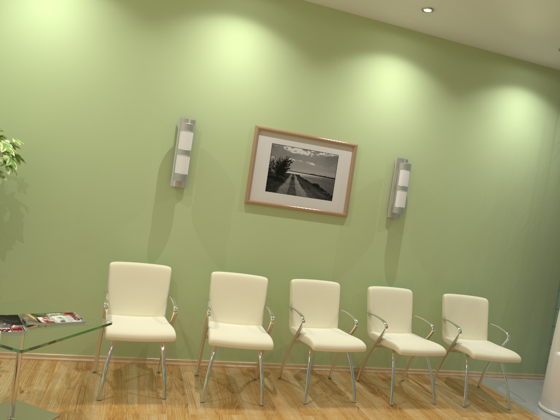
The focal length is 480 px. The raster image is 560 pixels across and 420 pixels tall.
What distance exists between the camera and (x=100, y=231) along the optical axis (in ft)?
13.1

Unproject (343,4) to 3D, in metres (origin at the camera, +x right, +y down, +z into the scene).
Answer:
(0.56, -1.82, 4.29)

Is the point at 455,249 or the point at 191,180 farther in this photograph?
the point at 455,249

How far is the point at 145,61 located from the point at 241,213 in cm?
150

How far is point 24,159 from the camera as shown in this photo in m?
3.79

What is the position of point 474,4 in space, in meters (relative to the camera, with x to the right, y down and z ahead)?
(1.57, -1.66, 3.91)

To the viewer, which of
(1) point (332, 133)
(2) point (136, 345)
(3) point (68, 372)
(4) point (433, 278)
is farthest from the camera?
(4) point (433, 278)

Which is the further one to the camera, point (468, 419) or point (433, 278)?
point (433, 278)

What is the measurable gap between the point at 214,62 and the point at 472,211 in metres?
2.97

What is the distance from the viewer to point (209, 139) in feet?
13.7

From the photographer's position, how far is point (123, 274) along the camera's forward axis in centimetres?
388

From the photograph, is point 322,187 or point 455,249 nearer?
point 322,187

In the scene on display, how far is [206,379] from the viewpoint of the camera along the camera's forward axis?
3.61 meters

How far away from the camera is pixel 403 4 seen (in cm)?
412

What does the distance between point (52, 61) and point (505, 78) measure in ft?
14.0

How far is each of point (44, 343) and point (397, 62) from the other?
379cm

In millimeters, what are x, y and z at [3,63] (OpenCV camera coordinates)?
(-2113, -1118, 3706)

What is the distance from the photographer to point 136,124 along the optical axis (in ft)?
13.1

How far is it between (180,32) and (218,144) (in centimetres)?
97

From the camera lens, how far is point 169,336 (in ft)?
11.4

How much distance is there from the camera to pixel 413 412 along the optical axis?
13.0 feet

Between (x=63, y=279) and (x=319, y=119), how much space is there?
2.59 m

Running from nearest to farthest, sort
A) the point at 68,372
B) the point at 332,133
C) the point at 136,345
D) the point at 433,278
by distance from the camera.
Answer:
the point at 68,372 < the point at 136,345 < the point at 332,133 < the point at 433,278
